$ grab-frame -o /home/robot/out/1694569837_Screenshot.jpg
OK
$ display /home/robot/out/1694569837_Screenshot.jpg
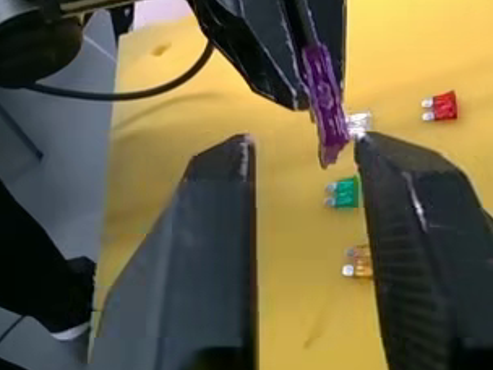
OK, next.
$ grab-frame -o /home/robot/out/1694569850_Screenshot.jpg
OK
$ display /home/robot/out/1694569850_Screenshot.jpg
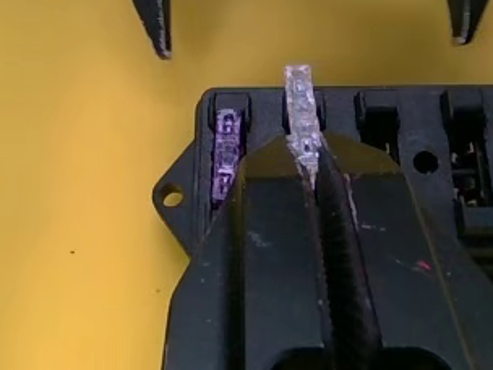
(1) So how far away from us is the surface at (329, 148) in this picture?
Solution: 9 centimeters
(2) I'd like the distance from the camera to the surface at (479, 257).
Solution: 12 centimeters
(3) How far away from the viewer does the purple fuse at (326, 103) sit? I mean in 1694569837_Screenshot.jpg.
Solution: 11 centimeters
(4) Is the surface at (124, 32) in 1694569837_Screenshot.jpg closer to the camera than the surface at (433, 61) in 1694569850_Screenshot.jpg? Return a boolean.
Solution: false
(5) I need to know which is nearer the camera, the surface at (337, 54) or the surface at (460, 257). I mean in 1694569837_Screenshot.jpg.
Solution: the surface at (460, 257)
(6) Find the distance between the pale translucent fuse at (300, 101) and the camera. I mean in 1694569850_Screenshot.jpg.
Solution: 11 centimeters
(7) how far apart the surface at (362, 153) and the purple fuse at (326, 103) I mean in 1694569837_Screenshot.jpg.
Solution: 2 centimeters
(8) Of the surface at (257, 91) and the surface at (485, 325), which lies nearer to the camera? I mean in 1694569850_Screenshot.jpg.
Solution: the surface at (485, 325)
